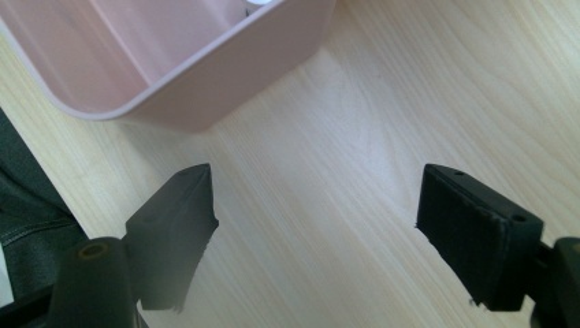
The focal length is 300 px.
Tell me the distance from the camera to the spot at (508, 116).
0.249 m
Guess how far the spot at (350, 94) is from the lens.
0.249 m
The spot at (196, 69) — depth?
0.127 m
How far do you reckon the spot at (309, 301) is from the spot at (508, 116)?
0.229 m
